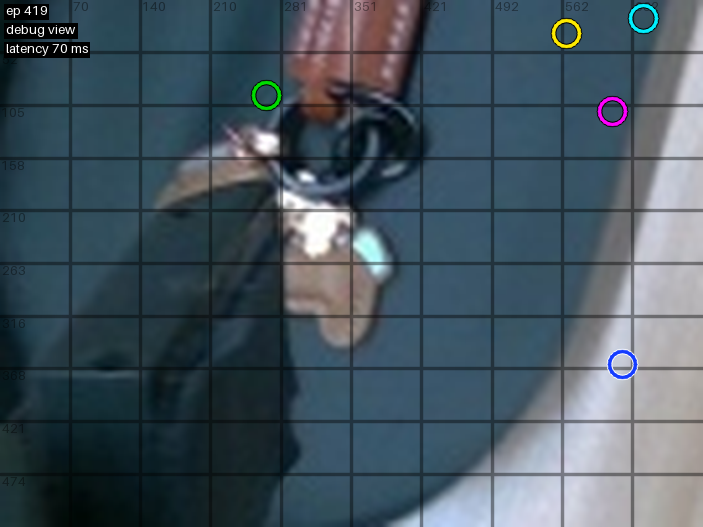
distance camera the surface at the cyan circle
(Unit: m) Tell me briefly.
About 0.245 meters from the camera.
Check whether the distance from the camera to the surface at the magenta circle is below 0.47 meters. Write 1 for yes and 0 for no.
1
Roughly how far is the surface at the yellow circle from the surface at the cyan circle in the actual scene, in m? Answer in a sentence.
I get 0.018 meters.
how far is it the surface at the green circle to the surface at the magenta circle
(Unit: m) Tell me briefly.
Best guess: 0.081 meters.
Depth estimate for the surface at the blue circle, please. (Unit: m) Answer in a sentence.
The surface at the blue circle sits about 0.244 meters away.
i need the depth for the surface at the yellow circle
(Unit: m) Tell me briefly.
Roughly 0.250 meters from the viewpoint.
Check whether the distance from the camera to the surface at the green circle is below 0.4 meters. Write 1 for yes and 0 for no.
1
